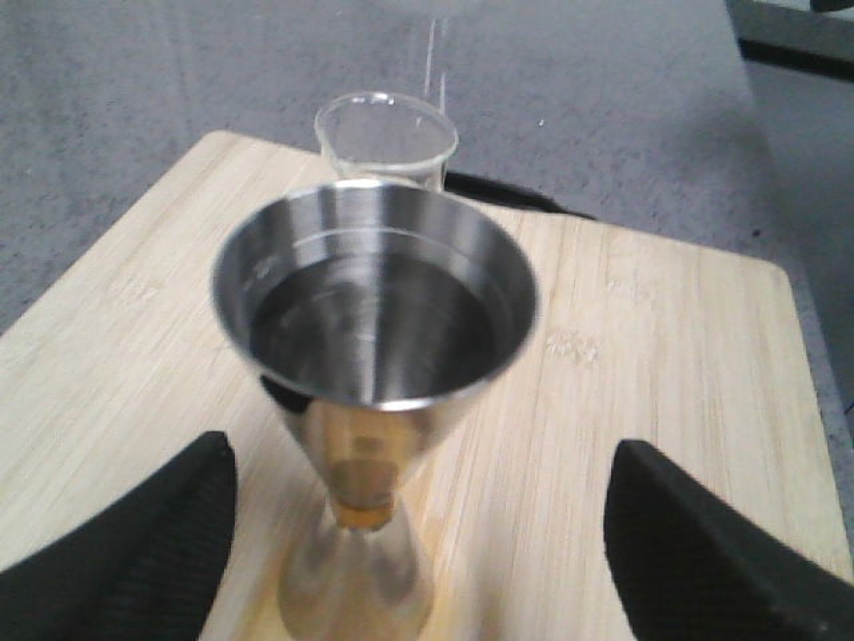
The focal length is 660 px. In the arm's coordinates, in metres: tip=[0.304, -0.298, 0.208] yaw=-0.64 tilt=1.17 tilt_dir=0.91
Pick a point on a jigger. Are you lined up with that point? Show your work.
Jigger: pixel (375, 301)
Going straight down, the gripper lands at: (425, 481)
Error right in the picture ≈ -0.011 m
Error up in the picture ≈ 0.020 m
Picture right, in the arm's axes = (cos(yaw), sin(yaw)) = (cos(-0.64), sin(-0.64)) = (0.802, -0.597)
Picture up, in the arm's axes = (-sin(yaw), cos(yaw)) = (0.597, 0.802)
Move = error right * picture right + error up * picture up = -0.011 * (0.802, -0.597) + 0.020 * (0.597, 0.802) = (0.003, 0.023) m
Goal = tip + move = (0.304, -0.298) + (0.003, 0.023) = (0.307, -0.275) m
Distance to move = sqrt(0.003^2 + 0.023^2) = 0.023 m
Lined up (within 0.02 m)? 0.023 >= 0.02, so no
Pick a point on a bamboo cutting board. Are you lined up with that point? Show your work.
Bamboo cutting board: pixel (665, 343)
Going straight down, the gripper lands at: (425, 481)
Error right in the picture ≈ 0.099 m
Error up in the picture ≈ 0.110 m
Picture right, in the arm's axes = (cos(yaw), sin(yaw)) = (cos(-0.64), sin(-0.64)) = (0.802, -0.597)
Picture up, in the arm's axes = (-sin(yaw), cos(yaw)) = (0.597, 0.802)
Move = error right * picture right + error up * picture up = 0.099 * (0.802, -0.597) + 0.110 * (0.597, 0.802) = (0.145, 0.029) m
Goal = tip + move = (0.304, -0.298) + (0.145, 0.029) = (0.449, -0.269) m
Distance to move = sqrt(0.145^2 + 0.029^2) = 0.148 m
Lined up (within 0.02 m)? 0.148 >= 0.02, so no
